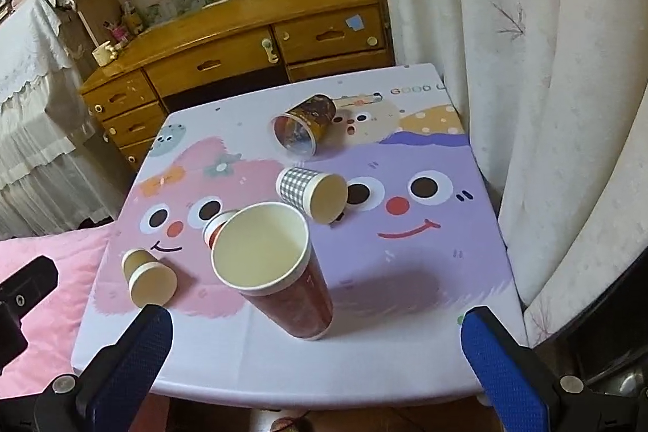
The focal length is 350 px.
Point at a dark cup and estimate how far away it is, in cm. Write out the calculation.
Position in the image: (302, 123)
Edges: (296, 105), (318, 142)
Apparent span = √((318 - 296)² + (142 - 105)²) = 43 px
Physical span ≈ 9.2 cm
Depth = focal length × physical span / apparent span = 350 × 9.2 / 43 = 74.9 cm
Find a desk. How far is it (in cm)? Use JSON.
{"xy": [388, 369], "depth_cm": 48.6}
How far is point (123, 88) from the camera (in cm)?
160.5
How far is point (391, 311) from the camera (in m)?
0.537
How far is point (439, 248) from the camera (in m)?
0.585
